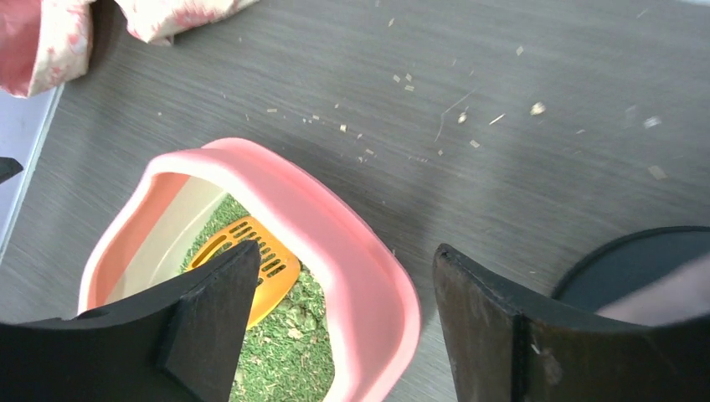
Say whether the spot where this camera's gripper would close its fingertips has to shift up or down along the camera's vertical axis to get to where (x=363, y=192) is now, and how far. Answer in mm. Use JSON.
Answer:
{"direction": "up", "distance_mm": 32}

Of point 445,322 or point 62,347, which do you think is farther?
point 445,322

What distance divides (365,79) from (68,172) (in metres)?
0.461

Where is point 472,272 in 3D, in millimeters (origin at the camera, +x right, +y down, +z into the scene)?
(36, 20, 107)

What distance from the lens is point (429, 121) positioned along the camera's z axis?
36.7cm

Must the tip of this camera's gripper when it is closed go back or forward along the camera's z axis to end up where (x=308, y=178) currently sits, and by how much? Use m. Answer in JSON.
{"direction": "forward", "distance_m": 0.147}

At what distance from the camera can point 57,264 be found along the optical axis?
0.526m

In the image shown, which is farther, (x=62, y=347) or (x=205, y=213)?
(x=205, y=213)

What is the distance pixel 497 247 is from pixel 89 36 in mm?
563

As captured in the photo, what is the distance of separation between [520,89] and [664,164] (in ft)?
0.444

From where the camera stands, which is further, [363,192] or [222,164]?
[363,192]

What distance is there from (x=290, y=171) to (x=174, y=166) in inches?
3.42

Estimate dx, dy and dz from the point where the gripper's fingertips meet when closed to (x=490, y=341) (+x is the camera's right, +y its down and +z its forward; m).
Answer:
(0.037, 0.015, -0.061)

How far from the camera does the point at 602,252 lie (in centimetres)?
31.4

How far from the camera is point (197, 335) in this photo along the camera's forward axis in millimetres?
90

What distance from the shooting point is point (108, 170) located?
502mm

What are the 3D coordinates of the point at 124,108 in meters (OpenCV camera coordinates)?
(-0.314, -0.135, 0.498)

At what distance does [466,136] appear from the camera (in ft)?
1.167

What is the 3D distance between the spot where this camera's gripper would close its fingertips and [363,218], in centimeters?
23.6

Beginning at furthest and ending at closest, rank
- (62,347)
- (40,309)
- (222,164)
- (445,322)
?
1. (40,309)
2. (222,164)
3. (445,322)
4. (62,347)

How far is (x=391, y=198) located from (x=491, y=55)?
17.0cm

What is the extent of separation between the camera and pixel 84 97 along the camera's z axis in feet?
1.715

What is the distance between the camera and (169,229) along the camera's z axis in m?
0.395

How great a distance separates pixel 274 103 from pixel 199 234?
0.176m

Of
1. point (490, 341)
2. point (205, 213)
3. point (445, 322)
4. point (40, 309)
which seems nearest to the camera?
point (490, 341)

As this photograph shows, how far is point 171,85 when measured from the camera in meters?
0.473

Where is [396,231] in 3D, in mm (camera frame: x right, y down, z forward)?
(47, 27, 373)
